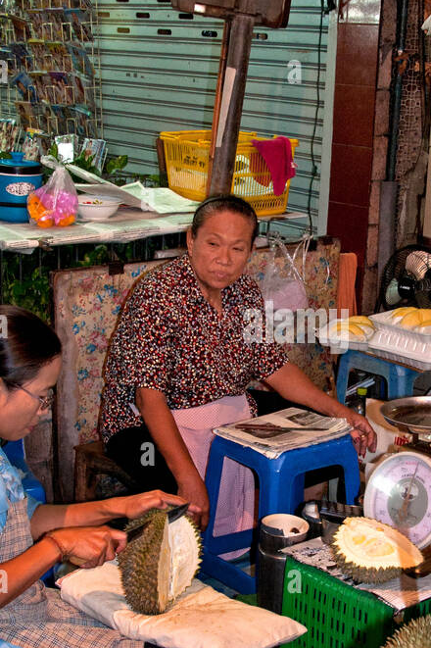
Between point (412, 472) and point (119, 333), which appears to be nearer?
point (412, 472)

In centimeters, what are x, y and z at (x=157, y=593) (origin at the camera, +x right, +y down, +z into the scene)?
(-14, 66, 253)

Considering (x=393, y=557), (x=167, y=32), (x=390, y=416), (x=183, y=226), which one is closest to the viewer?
(x=393, y=557)

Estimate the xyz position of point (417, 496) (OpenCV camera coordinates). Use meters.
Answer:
(0.56, 0.48, 2.84)

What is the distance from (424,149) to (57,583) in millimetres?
4081

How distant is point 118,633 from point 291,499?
113cm

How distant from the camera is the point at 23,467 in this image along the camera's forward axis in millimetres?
3924

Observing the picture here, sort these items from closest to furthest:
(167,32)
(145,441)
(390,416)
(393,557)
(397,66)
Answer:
(393,557), (390,416), (145,441), (397,66), (167,32)

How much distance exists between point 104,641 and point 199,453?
1.31 meters

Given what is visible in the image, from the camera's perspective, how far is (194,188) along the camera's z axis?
5.43m

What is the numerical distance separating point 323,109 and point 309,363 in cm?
212

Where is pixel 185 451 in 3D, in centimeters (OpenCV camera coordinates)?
(-10, 44, 356)

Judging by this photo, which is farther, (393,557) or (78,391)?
(78,391)

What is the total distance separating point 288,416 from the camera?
3824 mm

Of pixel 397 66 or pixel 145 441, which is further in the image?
pixel 397 66

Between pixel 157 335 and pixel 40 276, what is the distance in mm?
1139

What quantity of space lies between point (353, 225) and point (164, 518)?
3.98 m

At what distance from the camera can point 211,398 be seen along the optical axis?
3.90 metres

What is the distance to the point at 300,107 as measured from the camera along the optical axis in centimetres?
658

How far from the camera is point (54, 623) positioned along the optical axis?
8.62 feet

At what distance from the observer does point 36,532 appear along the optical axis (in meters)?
2.87

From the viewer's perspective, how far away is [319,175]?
21.2ft

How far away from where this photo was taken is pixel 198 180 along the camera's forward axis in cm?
538
